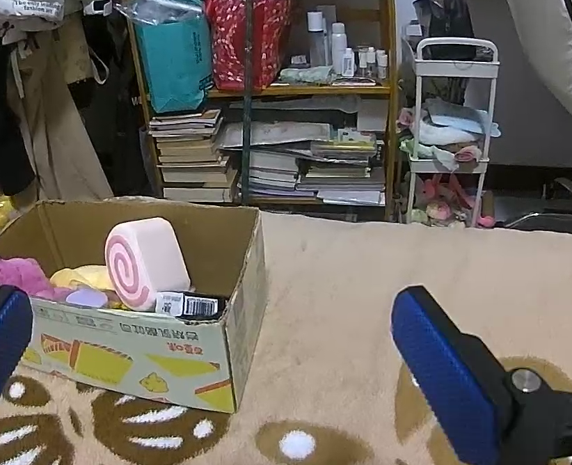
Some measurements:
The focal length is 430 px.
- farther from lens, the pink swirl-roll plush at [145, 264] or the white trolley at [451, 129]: the white trolley
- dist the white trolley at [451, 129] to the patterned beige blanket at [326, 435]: 32 inches
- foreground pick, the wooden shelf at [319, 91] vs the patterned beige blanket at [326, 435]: the patterned beige blanket
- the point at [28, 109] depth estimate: 38 inches
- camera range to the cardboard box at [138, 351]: 11 inches
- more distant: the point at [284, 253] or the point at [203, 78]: the point at [203, 78]
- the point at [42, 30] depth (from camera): 35 inches
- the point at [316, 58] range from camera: 43 inches
